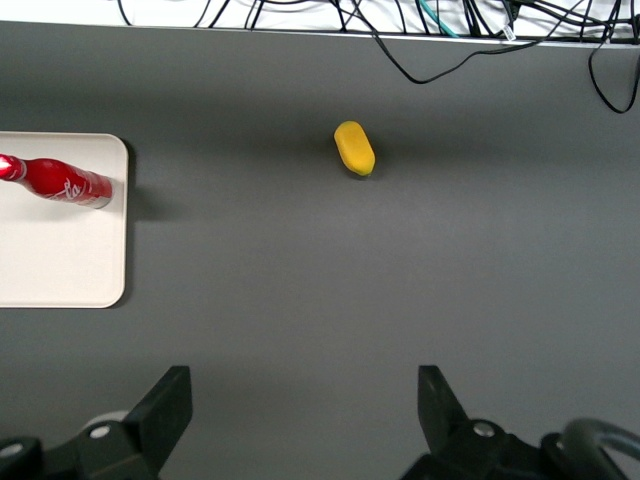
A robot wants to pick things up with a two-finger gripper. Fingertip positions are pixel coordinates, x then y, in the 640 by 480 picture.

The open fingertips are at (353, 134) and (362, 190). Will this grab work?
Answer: No

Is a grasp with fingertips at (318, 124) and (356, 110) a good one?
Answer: No

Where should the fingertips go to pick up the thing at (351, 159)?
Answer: [[334, 160], [371, 144]]

